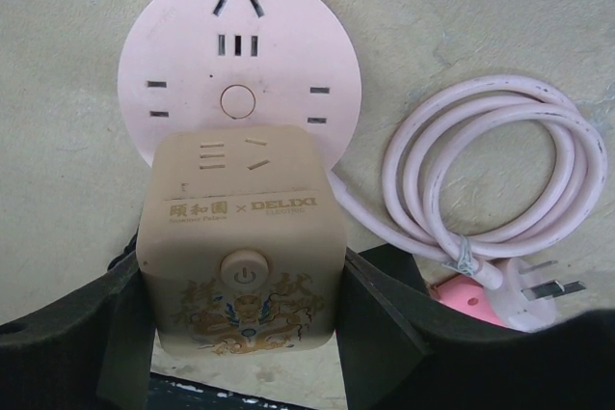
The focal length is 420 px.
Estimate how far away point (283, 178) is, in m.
0.123
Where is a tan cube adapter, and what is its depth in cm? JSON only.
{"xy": [243, 238], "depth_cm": 10.6}
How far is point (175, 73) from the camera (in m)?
0.168
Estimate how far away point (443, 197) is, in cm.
21.9
